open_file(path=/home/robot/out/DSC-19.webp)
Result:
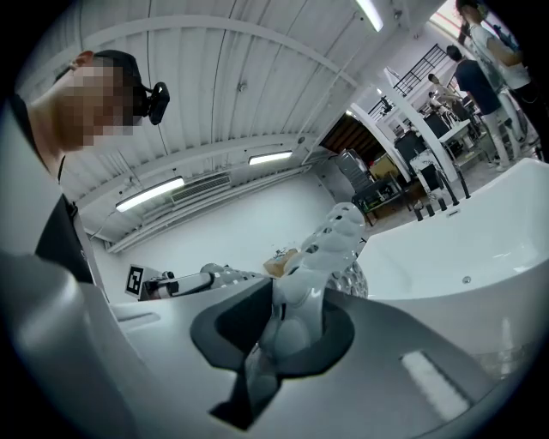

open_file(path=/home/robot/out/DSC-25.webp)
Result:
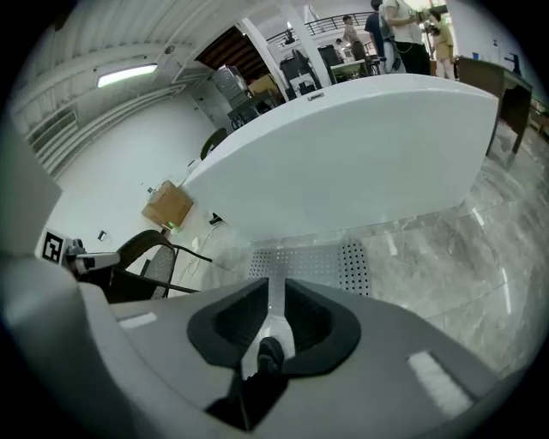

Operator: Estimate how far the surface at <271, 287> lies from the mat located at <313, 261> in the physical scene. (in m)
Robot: 0.26 m
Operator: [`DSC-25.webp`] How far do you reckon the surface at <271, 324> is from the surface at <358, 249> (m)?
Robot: 0.54 m
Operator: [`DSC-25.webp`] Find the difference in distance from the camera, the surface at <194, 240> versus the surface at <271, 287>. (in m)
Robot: 0.69 m
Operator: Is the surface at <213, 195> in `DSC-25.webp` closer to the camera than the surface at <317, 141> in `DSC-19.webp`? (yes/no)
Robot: yes
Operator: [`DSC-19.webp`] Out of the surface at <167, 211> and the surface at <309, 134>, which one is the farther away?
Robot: the surface at <309, 134>
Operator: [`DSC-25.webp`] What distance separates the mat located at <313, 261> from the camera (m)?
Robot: 0.61 m
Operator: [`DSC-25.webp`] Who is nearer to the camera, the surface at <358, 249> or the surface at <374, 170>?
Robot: the surface at <374, 170>
